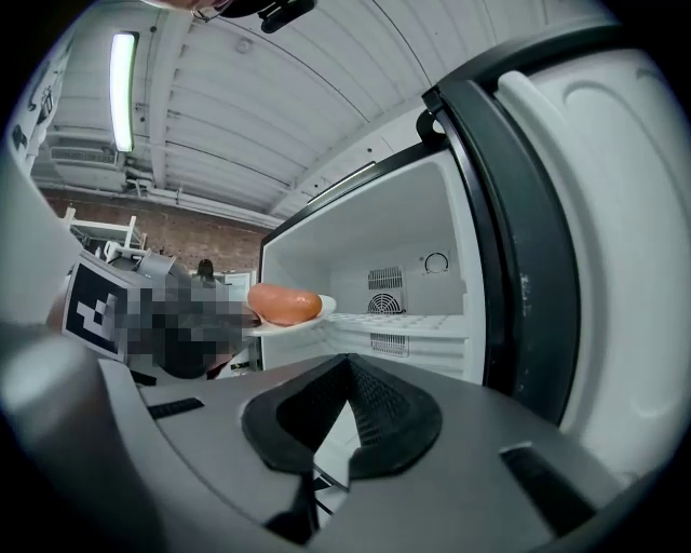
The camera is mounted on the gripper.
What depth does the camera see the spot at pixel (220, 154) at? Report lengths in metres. Around 1.491 m.
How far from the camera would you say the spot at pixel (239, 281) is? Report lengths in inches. 67.9 in.
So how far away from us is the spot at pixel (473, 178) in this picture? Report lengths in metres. Maybe 0.095 m.
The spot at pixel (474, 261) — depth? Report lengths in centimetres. Maybe 10.3 cm.
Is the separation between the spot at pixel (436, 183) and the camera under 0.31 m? yep
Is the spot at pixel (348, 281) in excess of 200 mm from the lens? yep
